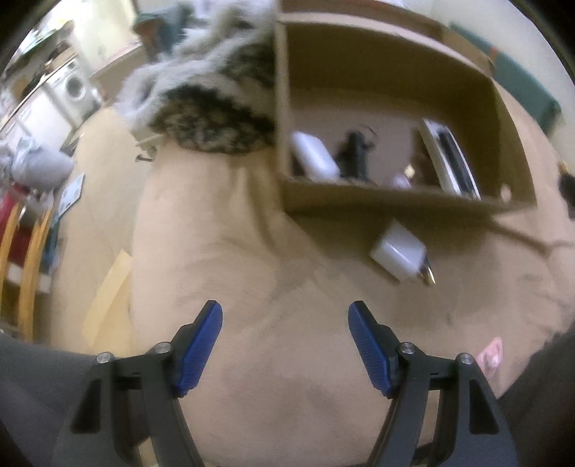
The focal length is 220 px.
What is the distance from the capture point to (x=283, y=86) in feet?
0.410

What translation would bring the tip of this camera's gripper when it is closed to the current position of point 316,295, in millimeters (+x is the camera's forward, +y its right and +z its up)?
(47, 27, -7)

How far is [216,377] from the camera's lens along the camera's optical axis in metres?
0.153

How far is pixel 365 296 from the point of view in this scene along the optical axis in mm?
175

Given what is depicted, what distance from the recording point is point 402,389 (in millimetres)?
50

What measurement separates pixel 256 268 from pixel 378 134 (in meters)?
0.205

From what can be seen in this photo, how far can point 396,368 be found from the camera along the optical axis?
0.063m

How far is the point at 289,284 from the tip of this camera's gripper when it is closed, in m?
0.051

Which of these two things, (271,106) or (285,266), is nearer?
(285,266)

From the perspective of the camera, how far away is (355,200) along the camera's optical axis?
159mm

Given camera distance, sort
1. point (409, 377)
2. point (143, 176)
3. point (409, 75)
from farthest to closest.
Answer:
1. point (143, 176)
2. point (409, 75)
3. point (409, 377)

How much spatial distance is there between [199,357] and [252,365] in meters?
0.093

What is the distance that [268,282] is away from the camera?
18.2 centimetres

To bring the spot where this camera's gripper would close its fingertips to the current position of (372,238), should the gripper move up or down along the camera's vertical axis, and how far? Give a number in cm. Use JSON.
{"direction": "up", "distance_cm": 4.0}

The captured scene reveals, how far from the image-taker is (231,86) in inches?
7.86

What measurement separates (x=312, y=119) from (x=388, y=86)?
4.78 inches

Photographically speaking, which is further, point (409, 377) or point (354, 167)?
point (354, 167)

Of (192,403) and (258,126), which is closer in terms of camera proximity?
(192,403)

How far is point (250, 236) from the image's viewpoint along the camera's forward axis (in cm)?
19.9

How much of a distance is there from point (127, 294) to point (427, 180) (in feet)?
2.444

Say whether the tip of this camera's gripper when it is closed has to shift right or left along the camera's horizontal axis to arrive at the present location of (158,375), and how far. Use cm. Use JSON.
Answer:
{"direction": "left", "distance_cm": 4.2}

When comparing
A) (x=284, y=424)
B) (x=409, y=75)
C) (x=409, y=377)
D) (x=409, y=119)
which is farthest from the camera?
(x=409, y=119)

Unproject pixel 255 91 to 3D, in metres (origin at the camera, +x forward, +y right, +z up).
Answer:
(0.203, -0.033, 0.171)

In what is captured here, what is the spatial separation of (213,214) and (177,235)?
0.141 feet

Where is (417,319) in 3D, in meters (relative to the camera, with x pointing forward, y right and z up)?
(0.164, 0.119, -0.067)

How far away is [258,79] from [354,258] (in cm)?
22.0

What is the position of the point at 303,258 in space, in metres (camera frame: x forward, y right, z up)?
(0.189, 0.016, -0.012)
